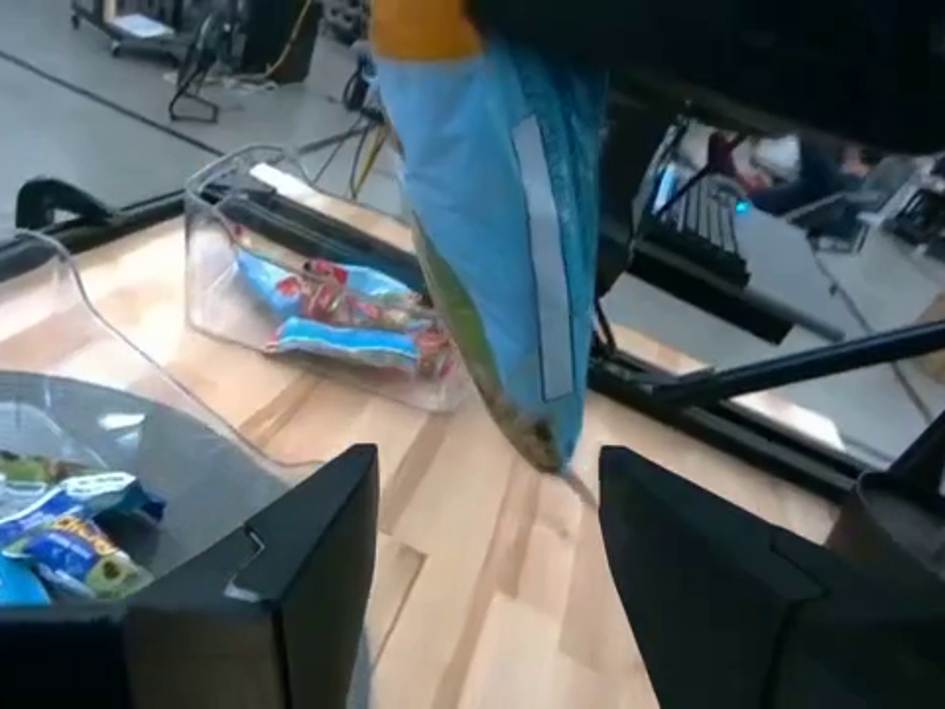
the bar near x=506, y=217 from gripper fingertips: 4.7 centimeters.
